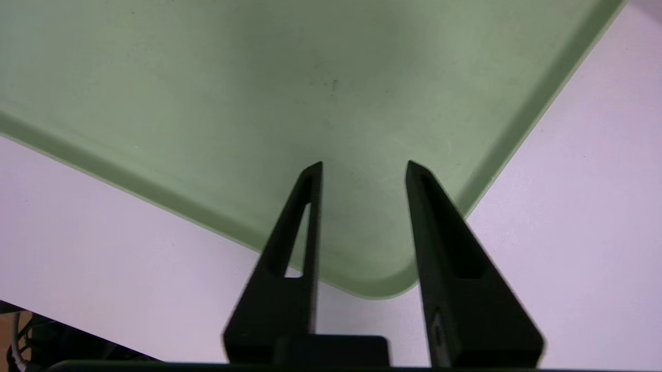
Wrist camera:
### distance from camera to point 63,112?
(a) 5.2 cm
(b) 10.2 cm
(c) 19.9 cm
(c) 19.9 cm

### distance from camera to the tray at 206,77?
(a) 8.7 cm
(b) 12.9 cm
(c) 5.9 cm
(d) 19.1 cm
(d) 19.1 cm

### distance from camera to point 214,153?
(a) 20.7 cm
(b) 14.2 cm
(a) 20.7 cm

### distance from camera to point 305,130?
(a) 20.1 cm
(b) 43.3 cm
(a) 20.1 cm

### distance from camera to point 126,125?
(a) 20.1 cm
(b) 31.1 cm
(a) 20.1 cm

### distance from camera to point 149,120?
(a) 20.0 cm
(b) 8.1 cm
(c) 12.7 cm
(a) 20.0 cm

